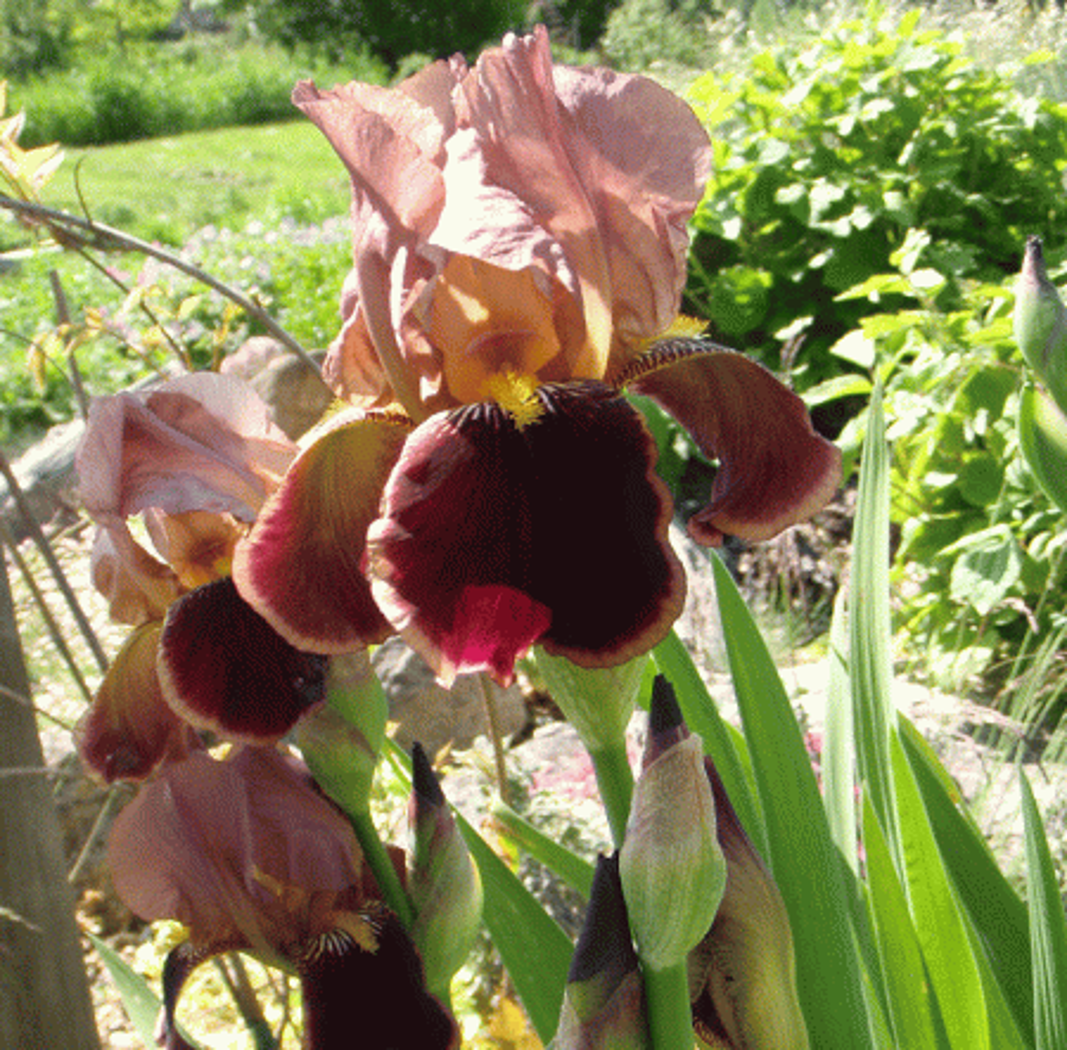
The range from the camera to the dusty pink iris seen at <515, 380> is 42 cm.
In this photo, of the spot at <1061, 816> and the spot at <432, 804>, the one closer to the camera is the spot at <432, 804>.
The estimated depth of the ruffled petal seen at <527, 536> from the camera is 40 cm.
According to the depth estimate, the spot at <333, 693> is 43 cm from the camera.
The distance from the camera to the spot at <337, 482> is 42 cm.
